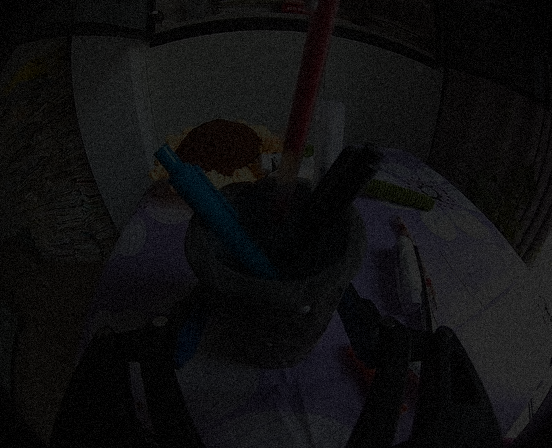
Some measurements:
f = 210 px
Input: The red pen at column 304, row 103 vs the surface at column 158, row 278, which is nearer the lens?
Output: the red pen at column 304, row 103
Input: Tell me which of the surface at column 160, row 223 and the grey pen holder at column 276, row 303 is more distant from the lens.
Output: the surface at column 160, row 223
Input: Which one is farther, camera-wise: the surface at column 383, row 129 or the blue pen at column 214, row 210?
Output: the surface at column 383, row 129
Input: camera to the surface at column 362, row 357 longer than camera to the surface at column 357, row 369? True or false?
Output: false
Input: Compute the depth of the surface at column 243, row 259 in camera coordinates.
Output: 0.085m
